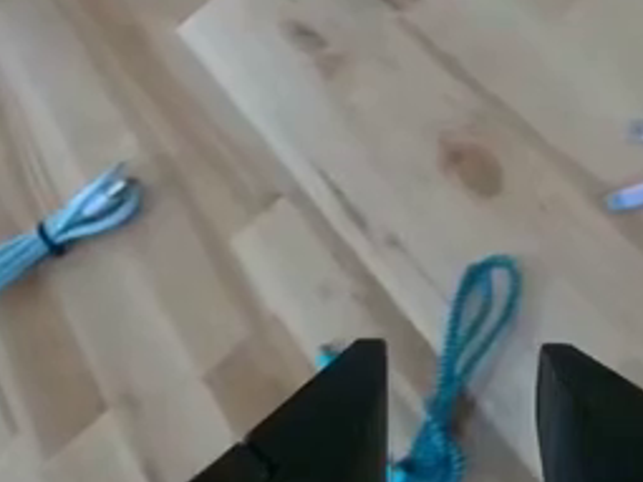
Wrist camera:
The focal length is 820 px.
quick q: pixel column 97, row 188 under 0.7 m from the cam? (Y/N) Y.
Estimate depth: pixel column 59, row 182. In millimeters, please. Approx. 461 mm.
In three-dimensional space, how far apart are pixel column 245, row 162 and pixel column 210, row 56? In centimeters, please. Approx. 7.9 cm.
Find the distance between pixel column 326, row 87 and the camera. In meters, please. Approx. 0.415 m.
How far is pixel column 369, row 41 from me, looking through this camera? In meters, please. Approx. 0.417 m.
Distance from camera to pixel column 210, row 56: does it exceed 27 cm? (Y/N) Y.
